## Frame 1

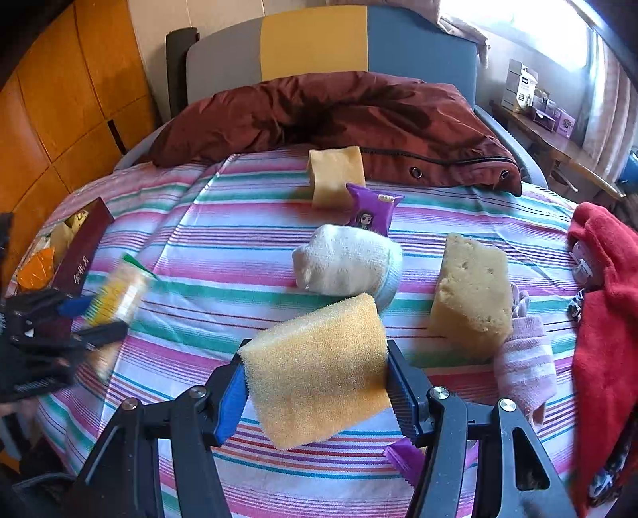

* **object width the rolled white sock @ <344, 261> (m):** 0.05
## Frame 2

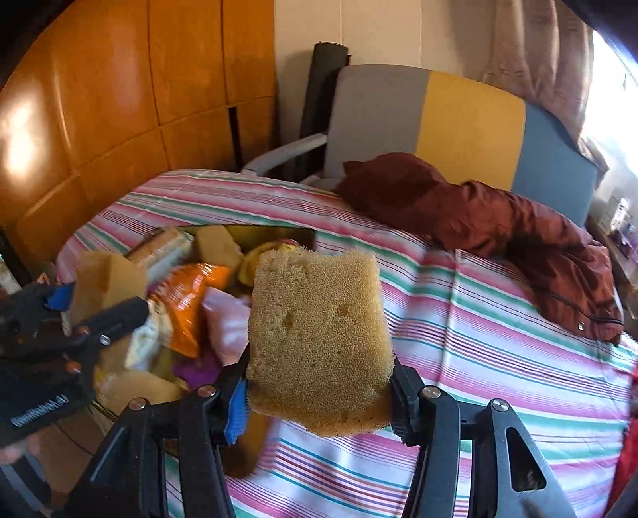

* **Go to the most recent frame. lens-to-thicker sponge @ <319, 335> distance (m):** 0.09
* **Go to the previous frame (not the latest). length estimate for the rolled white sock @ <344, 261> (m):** 0.08
